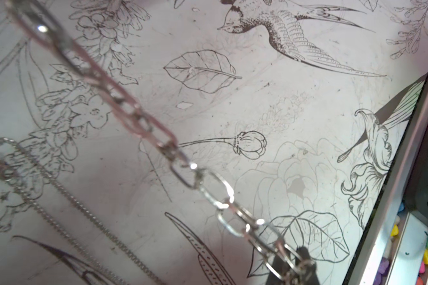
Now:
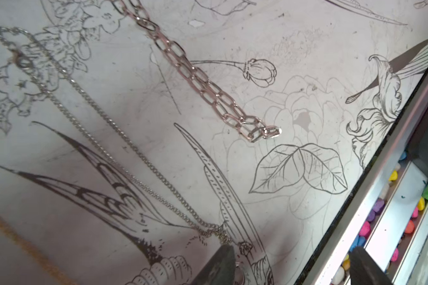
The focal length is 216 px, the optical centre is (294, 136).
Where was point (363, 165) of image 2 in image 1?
[362, 225]
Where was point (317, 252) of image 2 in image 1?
out of view
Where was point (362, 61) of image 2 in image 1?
[349, 117]
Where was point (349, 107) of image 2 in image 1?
[341, 165]
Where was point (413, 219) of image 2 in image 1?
[421, 275]
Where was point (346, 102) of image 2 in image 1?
[338, 161]
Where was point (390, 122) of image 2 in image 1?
[383, 174]
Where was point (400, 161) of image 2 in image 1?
[399, 213]
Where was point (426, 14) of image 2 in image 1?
[403, 63]
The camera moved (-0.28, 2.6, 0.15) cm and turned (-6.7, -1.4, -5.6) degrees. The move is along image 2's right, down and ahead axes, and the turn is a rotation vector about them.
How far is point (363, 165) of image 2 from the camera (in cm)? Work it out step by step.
Match in image 1: (362, 225)
Lens distortion: small, but non-square pixels can throw off triangulation
Depth ~ 15.8 cm
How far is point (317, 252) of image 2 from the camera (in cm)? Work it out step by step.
Match in image 1: out of view, so can't triangulate
Depth ~ 13.8 cm
